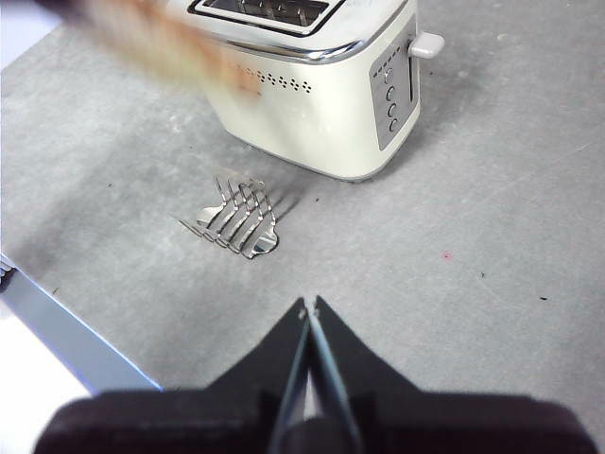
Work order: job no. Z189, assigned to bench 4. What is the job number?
The job number is Z189.
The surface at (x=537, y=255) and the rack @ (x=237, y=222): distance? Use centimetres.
31.5
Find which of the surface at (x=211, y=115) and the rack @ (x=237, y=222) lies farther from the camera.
surface at (x=211, y=115)
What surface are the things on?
A flat, grey, slightly marked surface
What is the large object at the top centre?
It is a cream-coloured toaster with a lever and buttons on its end.
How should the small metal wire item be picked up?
Gently, without bending its wires
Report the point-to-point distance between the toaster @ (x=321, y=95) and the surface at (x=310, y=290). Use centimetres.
19.0
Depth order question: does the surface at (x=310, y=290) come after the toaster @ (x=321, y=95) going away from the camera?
yep
